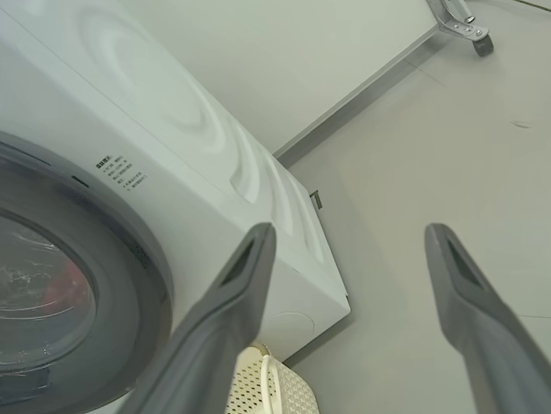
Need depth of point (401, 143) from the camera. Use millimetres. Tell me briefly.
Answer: 890mm from the camera.
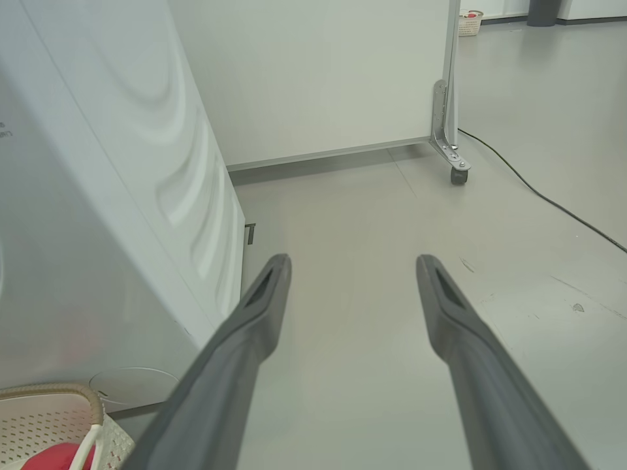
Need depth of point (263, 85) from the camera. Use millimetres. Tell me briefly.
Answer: 794mm from the camera.
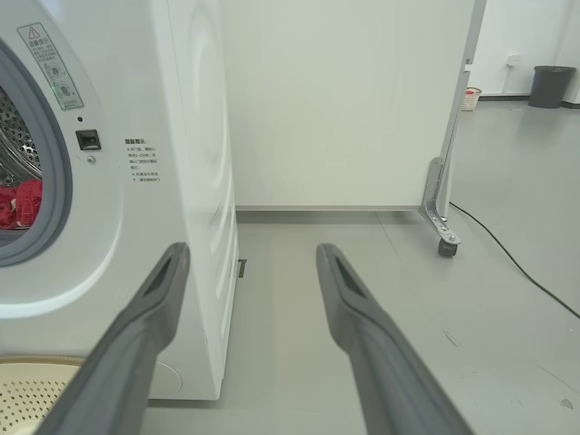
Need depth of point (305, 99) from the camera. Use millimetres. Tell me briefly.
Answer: 882mm from the camera.
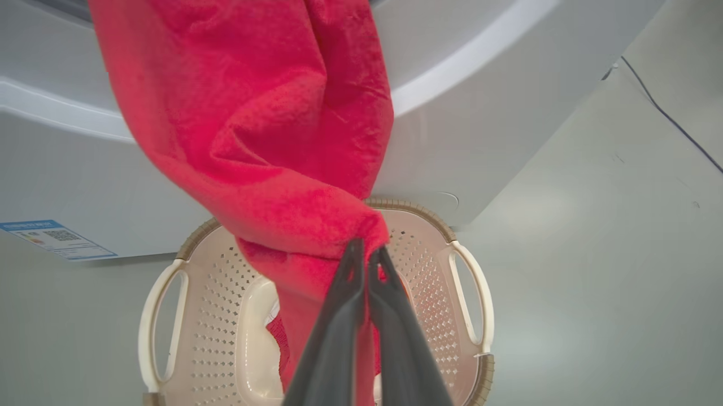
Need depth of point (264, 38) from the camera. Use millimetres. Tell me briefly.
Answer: 146mm from the camera.
